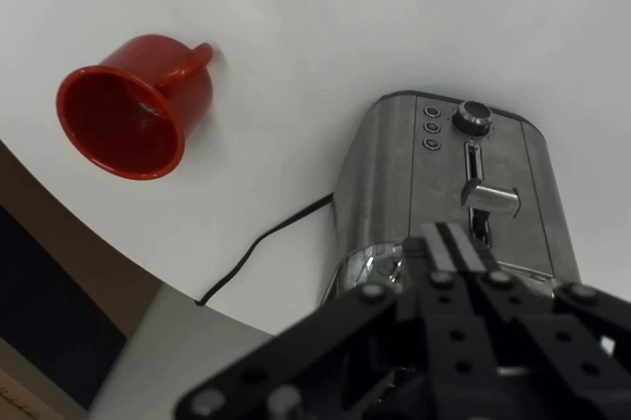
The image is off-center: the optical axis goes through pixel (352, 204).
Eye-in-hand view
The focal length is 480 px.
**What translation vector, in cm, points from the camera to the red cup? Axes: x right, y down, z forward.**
[-18.1, -8.6, 40.2]

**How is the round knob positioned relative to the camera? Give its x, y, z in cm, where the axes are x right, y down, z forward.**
[8.5, -6.2, 33.8]

